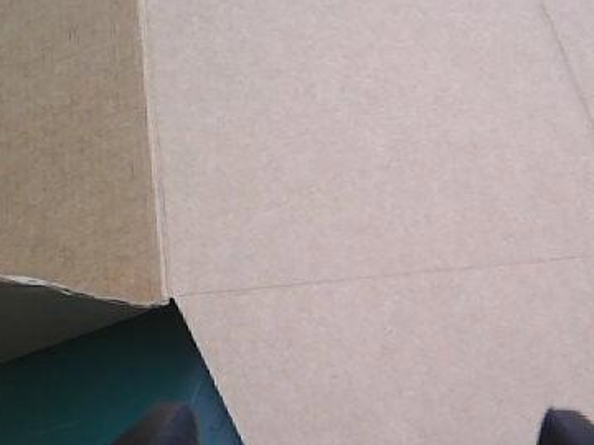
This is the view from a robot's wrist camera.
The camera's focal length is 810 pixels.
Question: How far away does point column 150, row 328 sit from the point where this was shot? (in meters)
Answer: 0.32 m

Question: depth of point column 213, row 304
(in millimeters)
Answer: 308 mm

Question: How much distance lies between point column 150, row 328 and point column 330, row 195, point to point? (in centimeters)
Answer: 9 cm

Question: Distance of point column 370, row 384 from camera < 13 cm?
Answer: no

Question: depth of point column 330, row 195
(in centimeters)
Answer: 34 cm

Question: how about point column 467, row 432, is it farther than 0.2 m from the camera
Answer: yes

